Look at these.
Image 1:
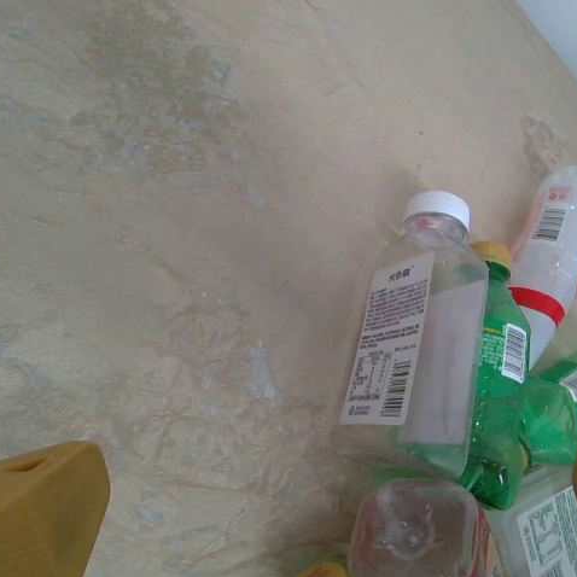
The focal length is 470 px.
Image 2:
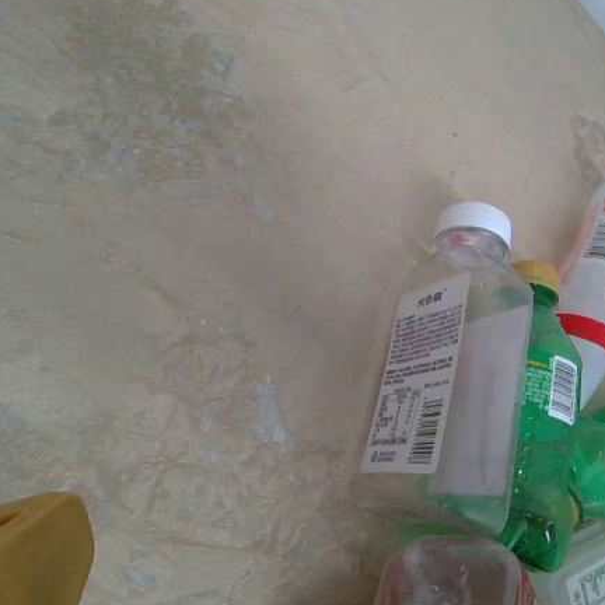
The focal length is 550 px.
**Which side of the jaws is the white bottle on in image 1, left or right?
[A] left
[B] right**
[B] right

